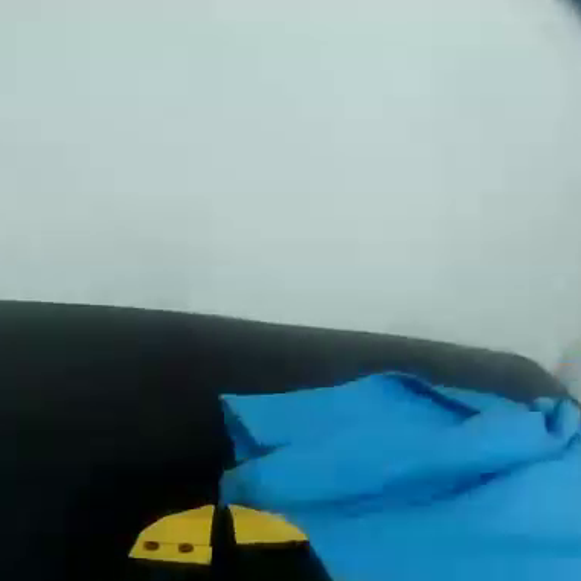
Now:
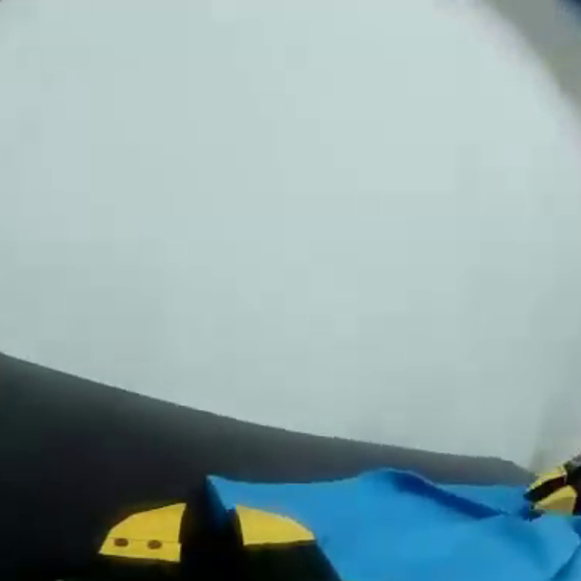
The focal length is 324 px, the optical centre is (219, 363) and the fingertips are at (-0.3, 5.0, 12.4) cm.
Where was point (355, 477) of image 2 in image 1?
[359, 380]
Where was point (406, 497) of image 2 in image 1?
[407, 402]
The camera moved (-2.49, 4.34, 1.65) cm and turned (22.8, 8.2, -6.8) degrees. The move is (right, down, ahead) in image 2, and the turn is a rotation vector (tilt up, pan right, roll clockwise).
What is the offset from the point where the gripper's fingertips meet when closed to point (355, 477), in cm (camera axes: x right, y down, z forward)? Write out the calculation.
Match in image 1: (359, 380)
Lens distortion: too large to triangulate
Depth by eye ≈ 19.6 cm
Right of the camera ≈ 9.3 cm
Down from the camera ≈ 7.8 cm
Offset = (right, down, depth) - fingertips = (9.3, 7.8, 19.6) - (-0.3, 5.0, 12.4) = (9.6, 2.8, 7.2) cm
Between the fingers? no
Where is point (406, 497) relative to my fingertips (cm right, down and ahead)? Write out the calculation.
Match in image 1: (407, 402)
Lens distortion: too large to triangulate
Depth by eye ≈ 17.9 cm
Right of the camera ≈ 12.7 cm
Down from the camera ≈ 9.2 cm
Offset = (right, down, depth) - fingertips = (12.7, 9.2, 17.9) - (-0.3, 5.0, 12.4) = (13.0, 4.2, 5.5) cm
Between the fingers? no
